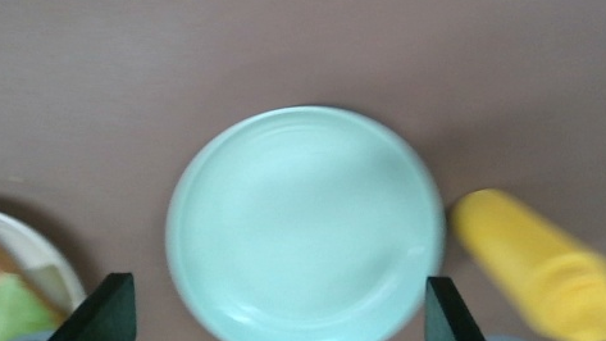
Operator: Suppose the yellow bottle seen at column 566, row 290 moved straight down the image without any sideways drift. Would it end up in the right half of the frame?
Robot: Yes
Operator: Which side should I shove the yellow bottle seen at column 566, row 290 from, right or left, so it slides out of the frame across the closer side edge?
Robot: Left
